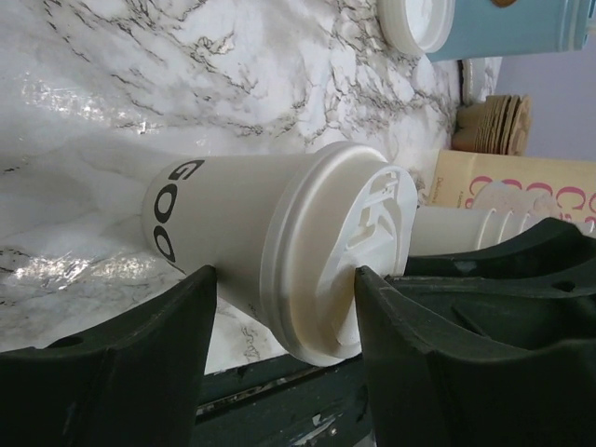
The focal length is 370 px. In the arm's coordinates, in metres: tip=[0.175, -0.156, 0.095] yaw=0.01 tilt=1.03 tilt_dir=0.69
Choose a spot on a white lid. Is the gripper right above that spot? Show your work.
White lid: at (416, 25)
Spot straight below the gripper: (284, 273)
Gap right in the picture: about 0.277 m
Gap up in the picture: about 0.144 m
Picture right, in the arm's axes = (cos(yaw), sin(yaw)) = (cos(0.01), sin(0.01)) = (1.000, 0.010)
Picture up, in the arm's axes = (-sin(yaw), cos(yaw)) = (-0.010, 1.000)
Move = gap right * picture right + gap up * picture up = 0.277 * (1.000, 0.010) + 0.144 * (-0.010, 1.000) = (0.276, 0.147) m
Target = tip + move = (0.175, -0.156) + (0.276, 0.147) = (0.451, -0.009) m
Length of the move = sqrt(0.276^2 + 0.147^2) = 0.313 m
Lined up (within 0.02 m)? 0.313 >= 0.02, so no
